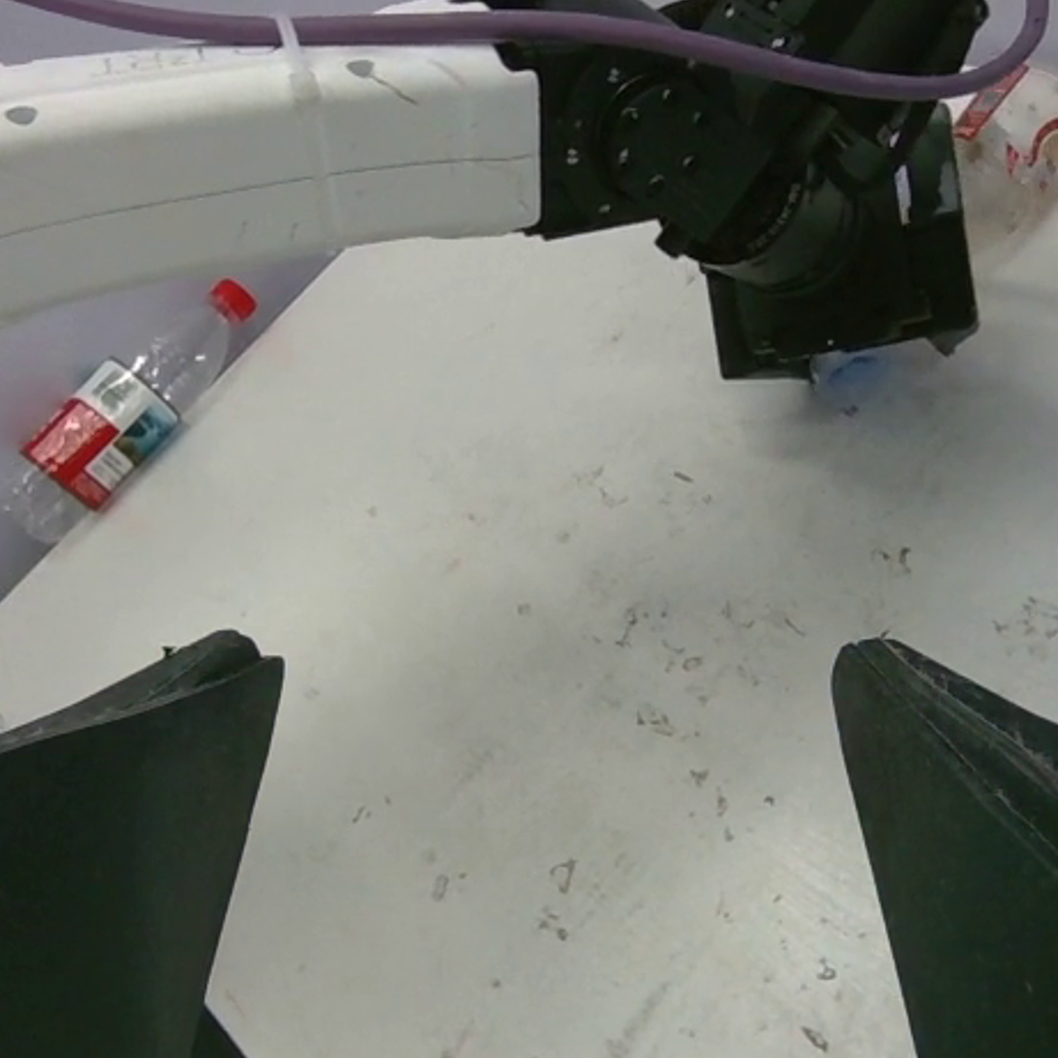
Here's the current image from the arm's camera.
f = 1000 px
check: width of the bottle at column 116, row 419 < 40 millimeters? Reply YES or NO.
NO.
